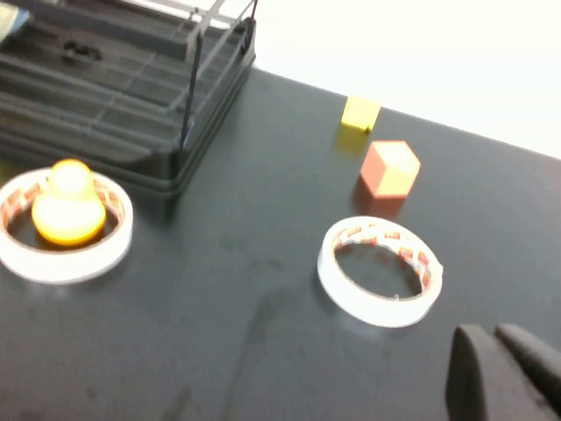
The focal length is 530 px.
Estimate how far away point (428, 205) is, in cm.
49.9
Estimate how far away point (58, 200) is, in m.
0.367
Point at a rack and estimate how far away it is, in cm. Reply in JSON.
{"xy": [124, 87], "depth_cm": 50.6}
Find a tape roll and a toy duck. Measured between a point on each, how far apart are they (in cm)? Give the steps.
Tape roll: at (379, 310), depth ≈ 37.1 cm
Toy duck: at (68, 214), depth ≈ 36.7 cm
Offset in the image plane ≈ 22.4 cm
Depth offset = 37.1 − 36.7 = 0.4 cm
Distance = √(offset in the image plane² + depth offset²) = √(22.4² + 0.4²) = 22.4 cm
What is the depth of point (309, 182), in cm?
48.6
